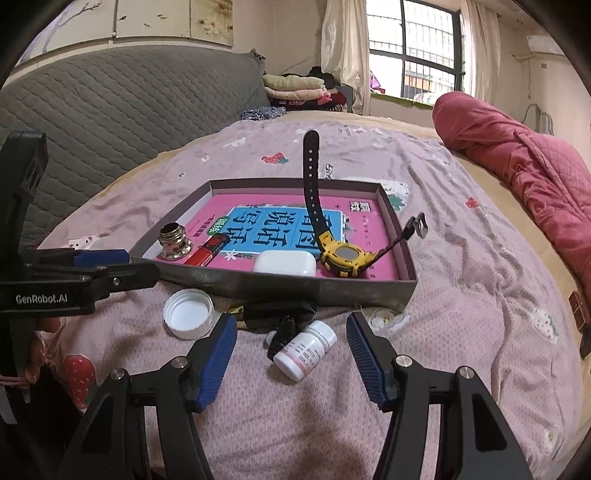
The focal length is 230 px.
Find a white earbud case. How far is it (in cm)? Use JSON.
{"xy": [285, 262], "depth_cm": 20.7}
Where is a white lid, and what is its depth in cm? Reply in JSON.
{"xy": [189, 313], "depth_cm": 19.4}
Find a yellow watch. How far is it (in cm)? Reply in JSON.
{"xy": [345, 256], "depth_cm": 21.7}
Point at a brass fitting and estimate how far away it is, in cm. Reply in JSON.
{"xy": [173, 241], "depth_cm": 24.1}
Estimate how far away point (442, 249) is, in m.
0.259
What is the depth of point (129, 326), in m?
0.178
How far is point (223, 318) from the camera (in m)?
0.110
